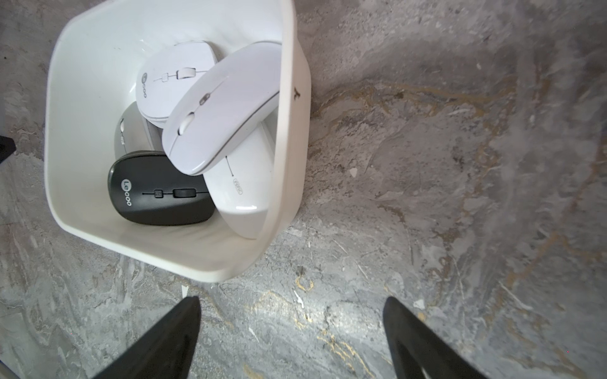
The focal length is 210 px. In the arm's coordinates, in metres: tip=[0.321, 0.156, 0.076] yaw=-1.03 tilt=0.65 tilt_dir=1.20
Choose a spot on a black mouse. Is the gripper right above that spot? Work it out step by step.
Black mouse: pixel (156, 195)
Where the gripper would land: (330, 264)
Gap right in the image ~ -0.131 m
Gap up in the image ~ 0.046 m
Image right, in the arm's axes = (cos(yaw), sin(yaw)) = (cos(-1.03), sin(-1.03)) = (0.515, -0.857)
Image up, in the arm's axes = (-sin(yaw), cos(yaw)) = (0.857, 0.515)
Move = gap right * image right + gap up * image up = -0.131 * (0.515, -0.857) + 0.046 * (0.857, 0.515) = (-0.028, 0.136) m
Goal = tip + move = (0.321, 0.156) + (-0.028, 0.136) = (0.293, 0.292) m
Distance to move = sqrt((-0.028)**2 + 0.136**2) = 0.139 m
Lined up (within 0.02 m)? 0.139 >= 0.02, so no
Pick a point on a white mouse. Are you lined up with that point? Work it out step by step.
White mouse: pixel (174, 69)
Where the gripper would land: (330, 264)
Gap right in the image ~ -0.121 m
Gap up in the image ~ 0.144 m
Image right, in the arm's axes = (cos(yaw), sin(yaw)) = (cos(-1.03), sin(-1.03)) = (0.515, -0.857)
Image up, in the arm's axes = (-sin(yaw), cos(yaw)) = (0.857, 0.515)
Move = gap right * image right + gap up * image up = -0.121 * (0.515, -0.857) + 0.144 * (0.857, 0.515) = (0.061, 0.178) m
Goal = tip + move = (0.321, 0.156) + (0.061, 0.178) = (0.382, 0.334) m
Distance to move = sqrt(0.061**2 + 0.178**2) = 0.188 m
Lined up (within 0.02 m)? 0.188 >= 0.02, so no
